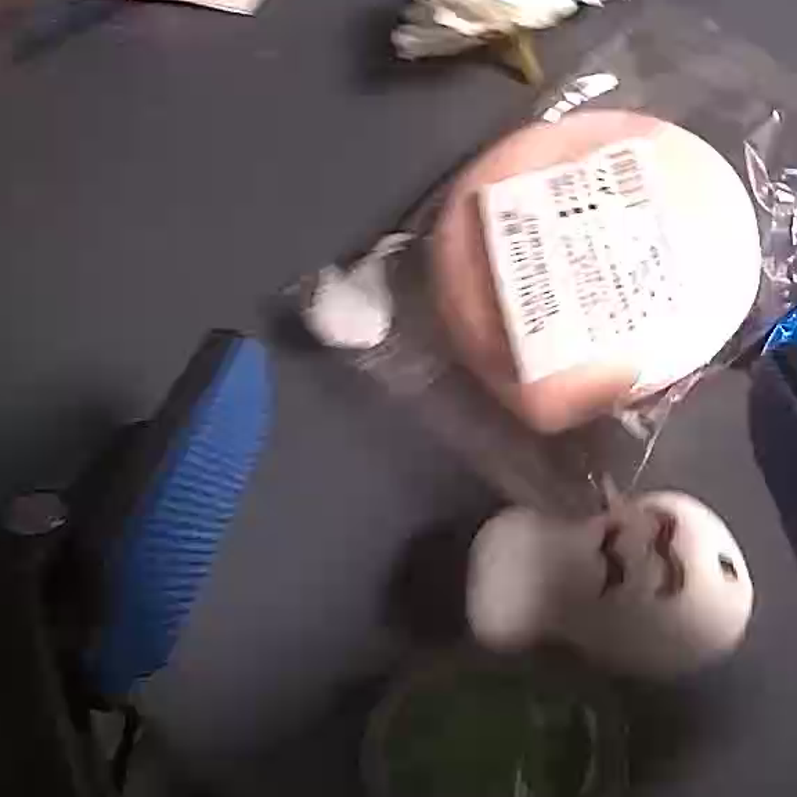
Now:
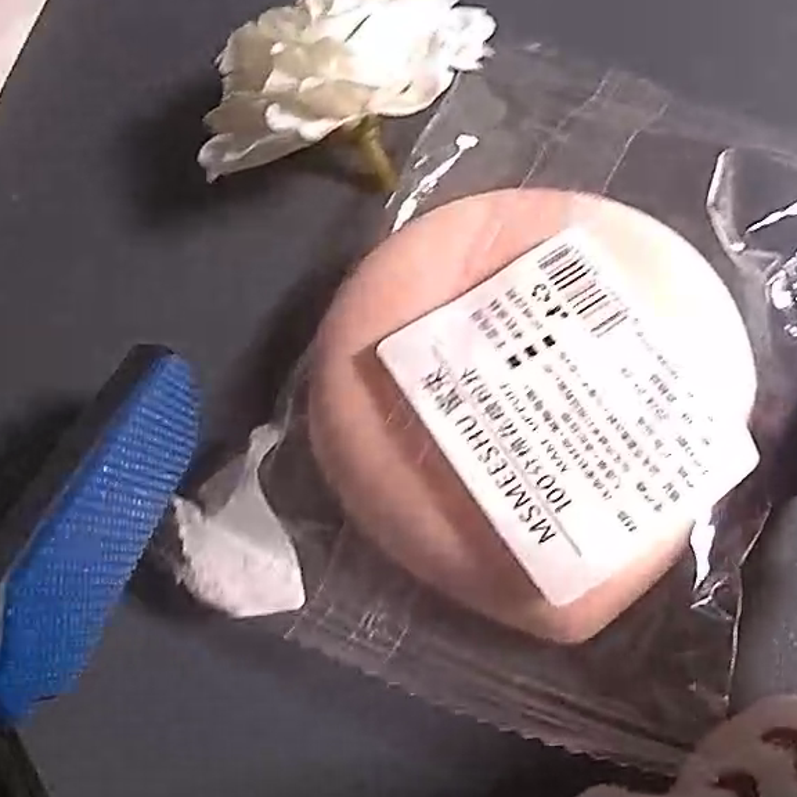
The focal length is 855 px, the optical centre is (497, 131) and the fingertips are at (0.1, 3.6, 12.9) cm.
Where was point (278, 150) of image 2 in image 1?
[455, 43]
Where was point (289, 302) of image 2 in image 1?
[448, 155]
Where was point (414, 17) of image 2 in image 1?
out of view
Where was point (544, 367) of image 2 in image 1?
[581, 222]
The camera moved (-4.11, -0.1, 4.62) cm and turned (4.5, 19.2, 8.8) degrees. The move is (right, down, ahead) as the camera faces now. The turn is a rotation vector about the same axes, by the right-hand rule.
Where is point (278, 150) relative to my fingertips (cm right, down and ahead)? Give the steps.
Same point in image 1: (455, 43)
Lens distortion: small
Corrected for the turn = (455, 43) rotated by (-4.5, -19.2, -8.8) degrees = (144, 138)
Parallax in x = 144 - 278 = -134 px
Pixels from centre = 144 - 497 = -353 px
Depth = (focal length · move right - pixels from centre · move ahead) / parallax = (855 · (-4.11) - (-353) · 4.62) / (-134) = (-3514.05 - (-1630.86)) / (-134) = -1883.19 / (-134) = 14.1 cm
Right of the camera = (x - centre x) · depth / focal length = (278 - 497) · 14.1 / 855 = -3.6 cm
Down from the camera = (y - centre y) · depth / focal length = (150 - 131) · 14.1 / 855 = 0.3 cm
Offset = (right, down, depth) - fingertips = (-3.6, 0.3, 14.1) - (0.1, 3.6, 12.9) = (-3.7, -3.3, 1.2) cm
Would the fingertips close on that exact spot? no
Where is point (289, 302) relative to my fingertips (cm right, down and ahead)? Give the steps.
Same point in image 1: (448, 155)
Lens distortion: small
Corrected for the turn = (448, 155) rotated by (-4.5, -19.2, -8.8) degrees = (153, 259)
Parallax in x = 153 - 289 = -136 px
Pixels from centre = 153 - 497 = -344 px
Depth = (focal length · move right - pixels from centre · move ahead) / parallax = (855 · (-4.11) - (-344) · 4.62) / (-136) = (-3514.05 - (-1589.28)) / (-136) = -1924.77 / (-136) = 14.2 cm
Right of the camera = (x - centre x) · depth / focal length = (289 - 497) · 14.2 / 855 = -3.5 cm
Down from the camera = (y - centre y) · depth / focal length = (302 - 131) · 14.2 / 855 = 2.8 cm
Offset = (right, down, depth) - fingertips = (-3.5, 2.8, 14.2) - (0.1, 3.6, 12.9) = (-3.6, -0.8, 1.3) cm
Would the fingertips close on that exact spot? maybe
